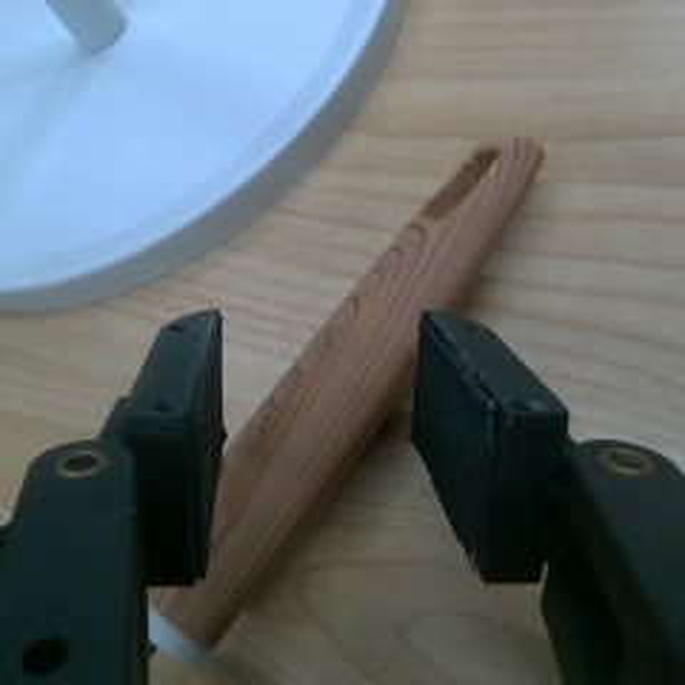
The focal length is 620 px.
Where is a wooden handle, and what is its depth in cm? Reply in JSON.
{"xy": [321, 415], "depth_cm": 11.8}
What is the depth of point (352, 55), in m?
0.165
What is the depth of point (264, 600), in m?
0.123
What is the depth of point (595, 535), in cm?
6.1
